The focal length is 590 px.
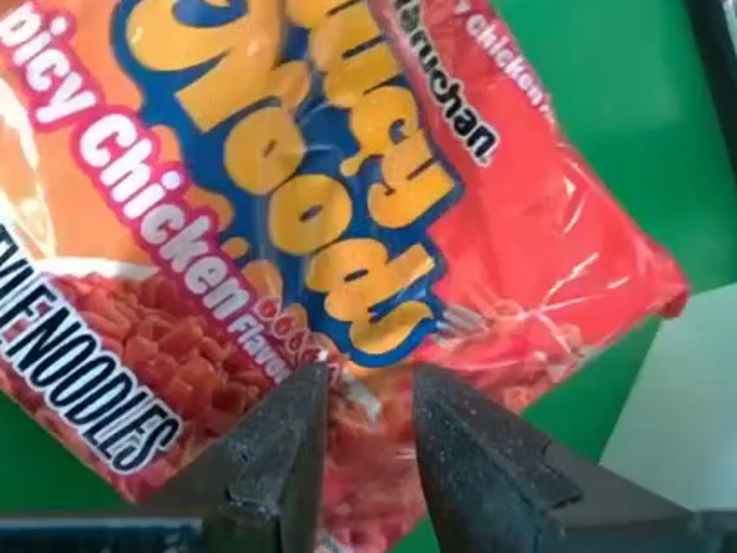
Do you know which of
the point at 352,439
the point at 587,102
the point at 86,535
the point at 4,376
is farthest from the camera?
the point at 587,102

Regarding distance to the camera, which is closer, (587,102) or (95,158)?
(95,158)

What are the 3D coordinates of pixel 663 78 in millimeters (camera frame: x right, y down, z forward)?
(137, -92, 287)

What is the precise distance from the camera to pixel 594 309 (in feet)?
0.373

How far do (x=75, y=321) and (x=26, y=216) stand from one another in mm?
17

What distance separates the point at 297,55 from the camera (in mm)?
95

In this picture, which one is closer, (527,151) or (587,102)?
(527,151)

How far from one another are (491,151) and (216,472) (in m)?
0.074

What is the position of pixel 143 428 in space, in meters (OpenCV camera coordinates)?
(-0.035, 0.024, 0.087)

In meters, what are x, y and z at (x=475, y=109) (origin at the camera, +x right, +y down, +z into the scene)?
(0.019, -0.030, 0.107)

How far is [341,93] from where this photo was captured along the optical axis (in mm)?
98

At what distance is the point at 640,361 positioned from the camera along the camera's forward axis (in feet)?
0.791

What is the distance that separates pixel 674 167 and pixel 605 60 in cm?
6.3

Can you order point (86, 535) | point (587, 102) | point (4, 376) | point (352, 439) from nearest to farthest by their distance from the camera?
point (86, 535)
point (4, 376)
point (352, 439)
point (587, 102)

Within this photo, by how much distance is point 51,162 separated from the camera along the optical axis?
8.4 centimetres

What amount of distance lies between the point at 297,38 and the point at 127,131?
0.102ft

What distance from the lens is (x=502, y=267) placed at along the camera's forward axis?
4.28 inches

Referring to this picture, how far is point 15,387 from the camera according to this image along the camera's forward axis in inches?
3.20

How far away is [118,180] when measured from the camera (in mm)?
87

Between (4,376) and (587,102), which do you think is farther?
(587,102)

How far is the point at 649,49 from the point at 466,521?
270 mm

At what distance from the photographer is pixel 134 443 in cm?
8.7

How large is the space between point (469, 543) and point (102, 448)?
0.055 metres
